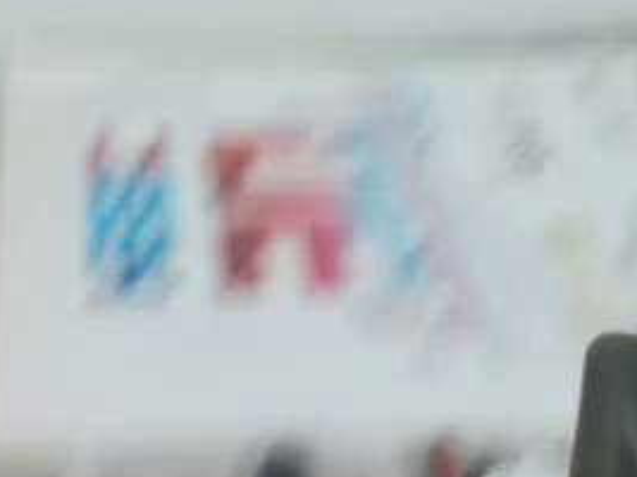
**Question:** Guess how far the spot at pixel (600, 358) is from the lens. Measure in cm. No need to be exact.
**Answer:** I'd estimate 11 centimetres.

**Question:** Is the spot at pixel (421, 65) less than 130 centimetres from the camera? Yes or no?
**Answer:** Yes

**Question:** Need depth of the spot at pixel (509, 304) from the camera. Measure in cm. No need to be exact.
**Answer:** It's 55 centimetres away.

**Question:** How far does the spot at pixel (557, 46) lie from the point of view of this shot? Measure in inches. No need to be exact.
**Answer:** 28 inches or so.

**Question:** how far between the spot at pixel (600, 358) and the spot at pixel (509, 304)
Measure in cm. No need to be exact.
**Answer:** ~44 centimetres

